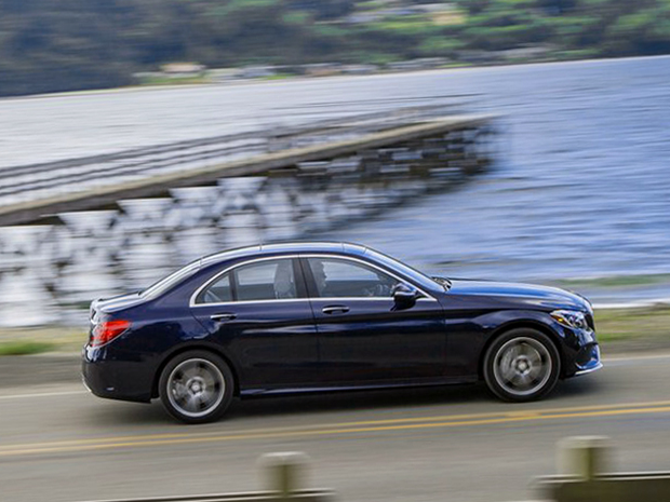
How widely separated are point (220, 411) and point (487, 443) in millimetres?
2670

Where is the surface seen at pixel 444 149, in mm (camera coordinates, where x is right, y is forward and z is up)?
(5641, 64609, 5226)

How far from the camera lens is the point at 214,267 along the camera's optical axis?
11862mm

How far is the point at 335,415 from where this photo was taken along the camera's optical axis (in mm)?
11777

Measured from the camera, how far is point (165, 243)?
4277 centimetres

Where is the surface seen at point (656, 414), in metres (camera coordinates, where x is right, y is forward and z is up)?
(2.89, 11.34, -1.47)

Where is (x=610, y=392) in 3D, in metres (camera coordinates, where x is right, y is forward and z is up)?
(2.69, 12.33, -1.39)

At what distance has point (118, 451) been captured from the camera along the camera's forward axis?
10746 millimetres

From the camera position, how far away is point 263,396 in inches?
464

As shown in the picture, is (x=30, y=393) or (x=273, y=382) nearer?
(x=273, y=382)

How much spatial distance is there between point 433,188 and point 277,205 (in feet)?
35.3

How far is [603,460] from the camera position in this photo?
18.5 ft

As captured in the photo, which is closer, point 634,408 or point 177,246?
point 634,408

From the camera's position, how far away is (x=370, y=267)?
11.9m

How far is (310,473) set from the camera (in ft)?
31.7

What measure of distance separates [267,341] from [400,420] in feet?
4.69

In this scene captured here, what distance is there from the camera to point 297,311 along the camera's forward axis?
38.4 ft

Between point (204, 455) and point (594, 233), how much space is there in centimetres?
3134

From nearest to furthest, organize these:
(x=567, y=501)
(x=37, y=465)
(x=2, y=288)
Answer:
(x=567, y=501)
(x=37, y=465)
(x=2, y=288)

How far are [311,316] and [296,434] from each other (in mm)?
1214

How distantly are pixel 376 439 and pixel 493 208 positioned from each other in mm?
40459

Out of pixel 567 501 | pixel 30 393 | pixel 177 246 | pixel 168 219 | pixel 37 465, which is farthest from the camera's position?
pixel 168 219

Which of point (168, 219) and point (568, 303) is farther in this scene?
point (168, 219)
